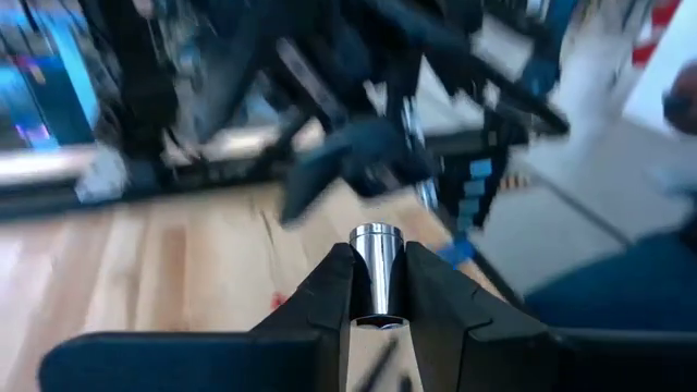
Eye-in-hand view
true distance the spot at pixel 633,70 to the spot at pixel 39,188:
4.01 m
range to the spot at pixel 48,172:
0.49 m
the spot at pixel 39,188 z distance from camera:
0.46 m
